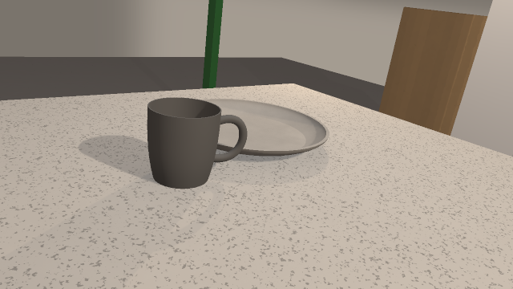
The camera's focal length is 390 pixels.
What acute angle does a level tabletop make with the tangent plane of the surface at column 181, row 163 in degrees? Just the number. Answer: 84
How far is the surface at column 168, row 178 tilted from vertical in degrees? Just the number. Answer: 12
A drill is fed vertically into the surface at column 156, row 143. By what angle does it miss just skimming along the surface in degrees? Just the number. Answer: 3
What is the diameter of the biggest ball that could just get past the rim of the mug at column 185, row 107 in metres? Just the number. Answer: 0.078
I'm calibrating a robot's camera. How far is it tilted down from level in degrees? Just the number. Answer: 20
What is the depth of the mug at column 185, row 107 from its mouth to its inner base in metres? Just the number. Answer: 0.081
